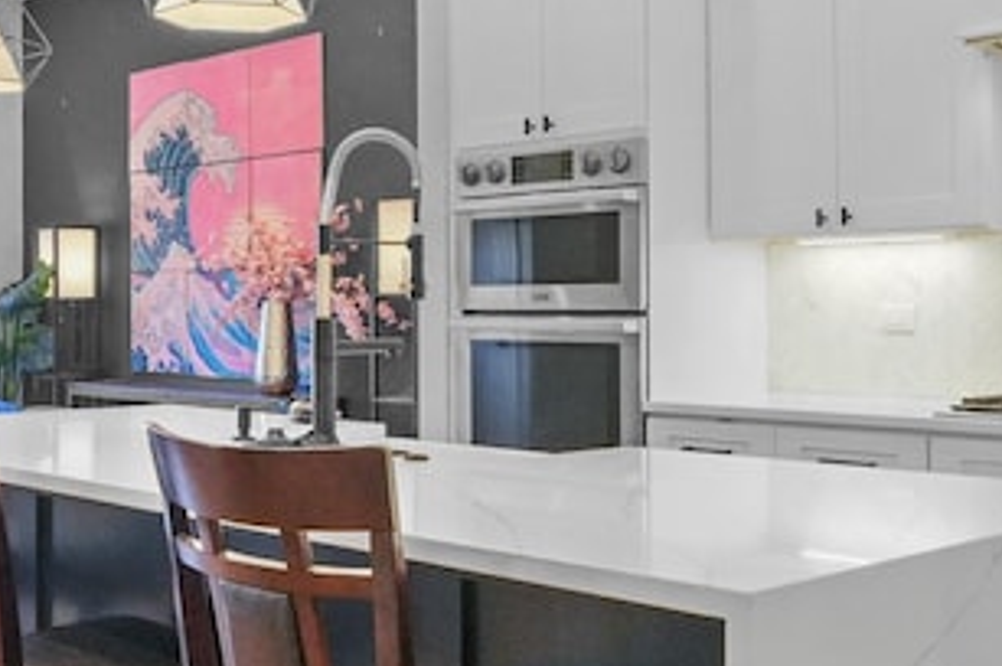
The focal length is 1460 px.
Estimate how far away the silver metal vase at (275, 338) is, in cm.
264.5
